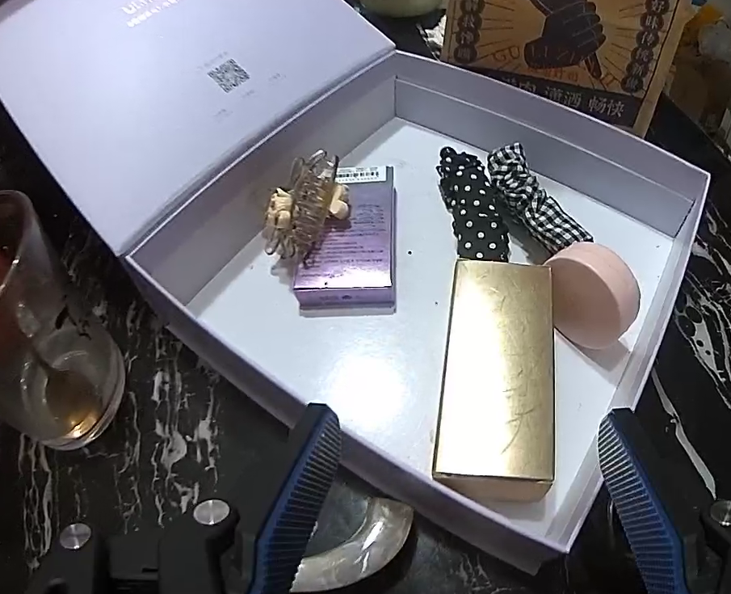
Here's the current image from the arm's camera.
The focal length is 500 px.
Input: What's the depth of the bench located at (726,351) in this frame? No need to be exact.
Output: About 0.22 metres
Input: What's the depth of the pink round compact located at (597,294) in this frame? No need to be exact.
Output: About 0.20 metres
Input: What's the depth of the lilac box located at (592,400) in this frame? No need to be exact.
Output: About 0.21 metres
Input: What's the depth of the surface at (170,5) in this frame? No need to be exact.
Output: About 0.26 metres
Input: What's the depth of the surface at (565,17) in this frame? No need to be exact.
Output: About 0.25 metres
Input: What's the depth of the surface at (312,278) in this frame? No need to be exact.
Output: About 0.25 metres
